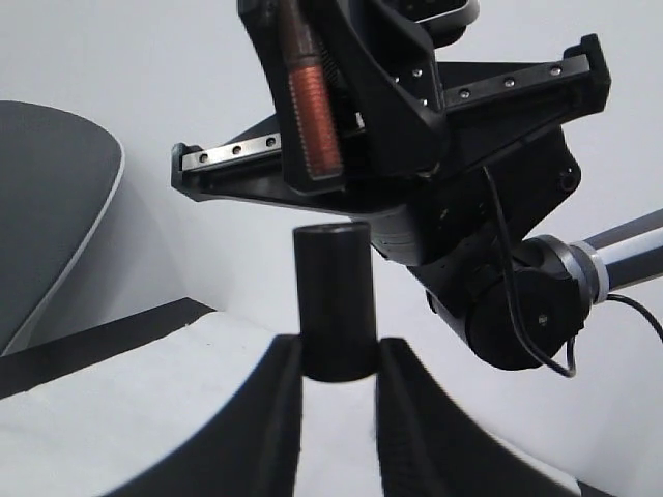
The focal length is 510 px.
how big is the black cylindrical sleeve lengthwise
Roughly 1.3 in at its longest.

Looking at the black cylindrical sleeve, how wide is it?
Looks like 0.7 in.

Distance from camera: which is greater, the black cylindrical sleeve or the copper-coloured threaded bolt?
It would be the copper-coloured threaded bolt.

